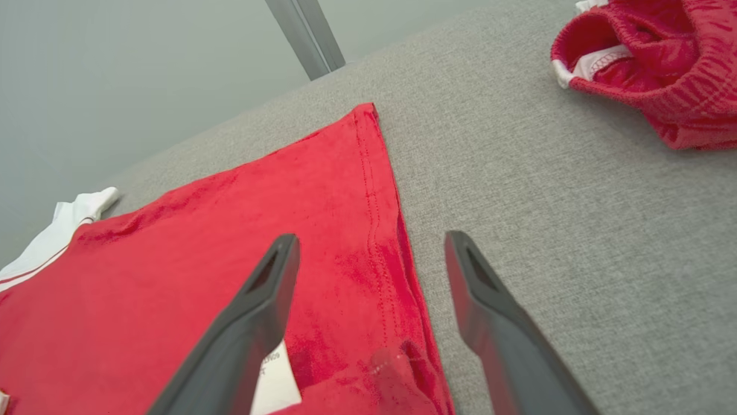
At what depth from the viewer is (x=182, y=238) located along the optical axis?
0.264m

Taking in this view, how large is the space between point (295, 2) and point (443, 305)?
59.0 cm

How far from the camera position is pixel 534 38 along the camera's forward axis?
27.2cm

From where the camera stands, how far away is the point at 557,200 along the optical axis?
0.579 ft

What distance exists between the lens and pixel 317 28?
624 mm

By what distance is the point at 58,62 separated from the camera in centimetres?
60.9

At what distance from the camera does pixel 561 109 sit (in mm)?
212

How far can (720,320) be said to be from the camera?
126mm

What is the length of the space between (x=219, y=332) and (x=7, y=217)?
1144 millimetres

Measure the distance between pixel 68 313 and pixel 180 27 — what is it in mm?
510

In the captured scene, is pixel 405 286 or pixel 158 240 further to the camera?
pixel 158 240

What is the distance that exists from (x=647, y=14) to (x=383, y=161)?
0.164 metres

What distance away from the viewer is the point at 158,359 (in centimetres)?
20.2

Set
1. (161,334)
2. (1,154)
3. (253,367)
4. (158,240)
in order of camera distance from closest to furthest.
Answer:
(253,367) → (161,334) → (158,240) → (1,154)

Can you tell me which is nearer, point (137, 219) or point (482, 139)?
point (482, 139)

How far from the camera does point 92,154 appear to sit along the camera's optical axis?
74.0 cm

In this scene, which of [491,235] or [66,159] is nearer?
[491,235]

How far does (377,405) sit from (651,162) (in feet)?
0.534

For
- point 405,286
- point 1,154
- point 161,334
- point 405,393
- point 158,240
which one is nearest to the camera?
point 405,393

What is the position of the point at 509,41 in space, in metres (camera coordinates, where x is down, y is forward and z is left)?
(-0.125, 0.280, -0.106)

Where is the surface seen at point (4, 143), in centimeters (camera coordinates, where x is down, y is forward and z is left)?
(-13.1, 70.2, 74.1)

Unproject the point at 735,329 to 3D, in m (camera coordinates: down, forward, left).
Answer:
(0.042, 0.123, -0.125)

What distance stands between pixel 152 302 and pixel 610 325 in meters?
0.251
